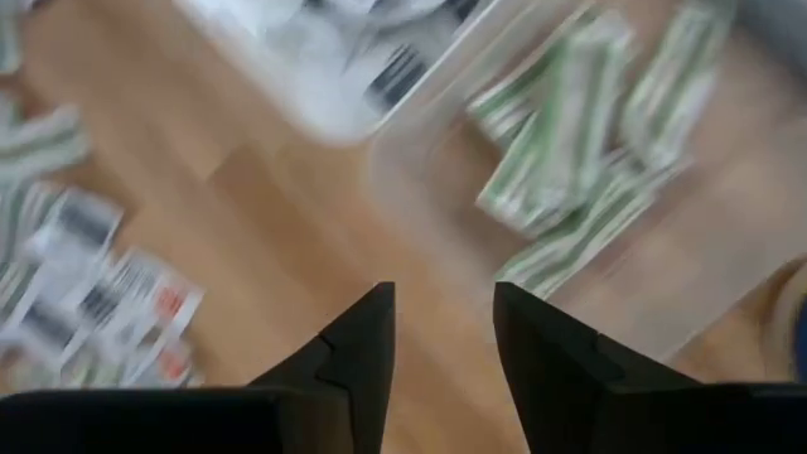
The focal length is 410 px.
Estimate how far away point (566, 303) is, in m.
0.230
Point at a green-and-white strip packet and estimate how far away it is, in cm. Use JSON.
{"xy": [668, 98], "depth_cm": 20.3}
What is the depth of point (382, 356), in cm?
8.1
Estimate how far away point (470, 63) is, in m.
0.218
